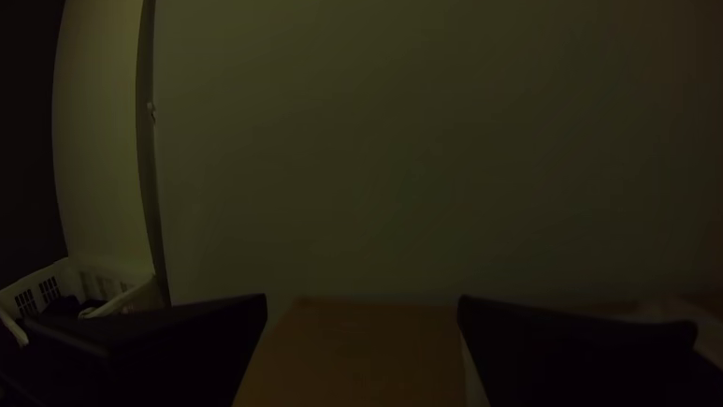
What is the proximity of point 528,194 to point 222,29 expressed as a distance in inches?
25.83

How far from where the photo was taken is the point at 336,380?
37.1cm

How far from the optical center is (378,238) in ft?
1.865

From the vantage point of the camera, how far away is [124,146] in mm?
647

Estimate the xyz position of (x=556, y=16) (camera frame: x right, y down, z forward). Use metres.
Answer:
(0.351, -0.346, 0.434)

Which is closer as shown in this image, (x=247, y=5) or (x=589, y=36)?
(x=589, y=36)

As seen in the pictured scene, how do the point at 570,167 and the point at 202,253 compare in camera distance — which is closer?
the point at 570,167

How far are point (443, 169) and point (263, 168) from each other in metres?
0.320

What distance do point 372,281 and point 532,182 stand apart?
0.340 m

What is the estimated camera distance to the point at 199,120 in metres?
0.575

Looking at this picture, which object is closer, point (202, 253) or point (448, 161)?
point (448, 161)

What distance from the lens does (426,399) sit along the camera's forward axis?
0.328 m

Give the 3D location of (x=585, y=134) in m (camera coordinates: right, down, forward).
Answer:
(0.402, -0.130, 0.471)

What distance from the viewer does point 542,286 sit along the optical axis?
540 mm

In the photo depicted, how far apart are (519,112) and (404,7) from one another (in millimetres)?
265

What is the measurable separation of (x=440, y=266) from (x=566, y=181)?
0.281 m

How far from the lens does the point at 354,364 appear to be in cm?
40.5

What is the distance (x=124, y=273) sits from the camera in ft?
2.374

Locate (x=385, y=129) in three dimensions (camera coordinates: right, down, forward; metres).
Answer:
(0.040, -0.123, 0.528)

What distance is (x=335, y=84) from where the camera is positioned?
0.525 metres

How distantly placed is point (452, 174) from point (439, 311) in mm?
239
